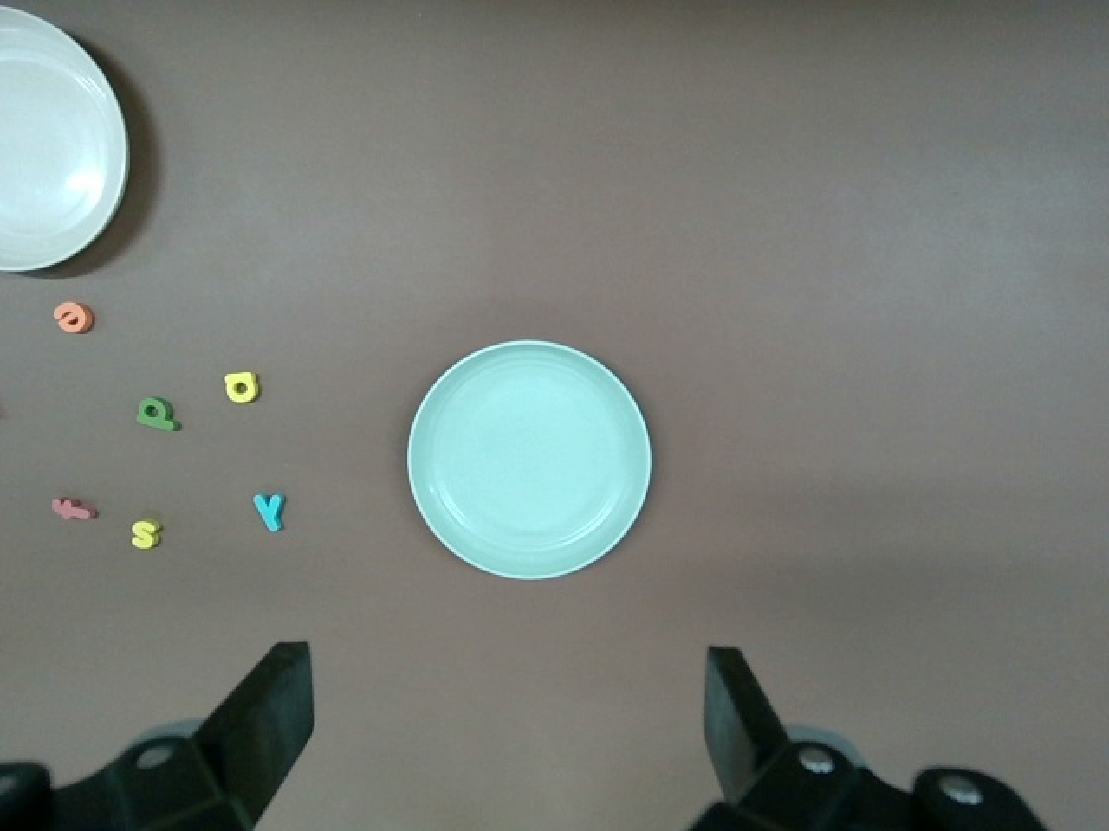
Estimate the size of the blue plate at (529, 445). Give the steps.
Real size: about 19.9 cm
Opposite edges: (408, 460), (650, 460)
Apparent size = 650 - 408 = 242 px
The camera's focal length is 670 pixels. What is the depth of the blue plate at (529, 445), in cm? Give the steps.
Distance = focal length * real size / apparent size = 670 * 19.9 / 242 = 55.1 cm
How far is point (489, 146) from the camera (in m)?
0.542
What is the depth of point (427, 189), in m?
0.547
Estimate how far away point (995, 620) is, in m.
0.586
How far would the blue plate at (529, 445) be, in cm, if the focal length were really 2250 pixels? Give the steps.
Distance = focal length * real size / apparent size = 2250 * 19.9 / 242 = 185.0 cm
